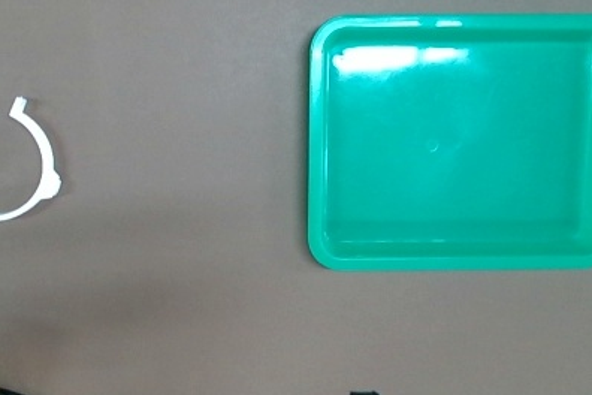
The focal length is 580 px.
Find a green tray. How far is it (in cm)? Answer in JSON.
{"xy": [471, 132], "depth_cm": 61.8}
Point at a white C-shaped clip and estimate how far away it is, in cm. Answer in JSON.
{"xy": [50, 184], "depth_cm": 61.2}
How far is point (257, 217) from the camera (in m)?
0.633
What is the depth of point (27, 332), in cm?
65.3
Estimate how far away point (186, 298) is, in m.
0.646
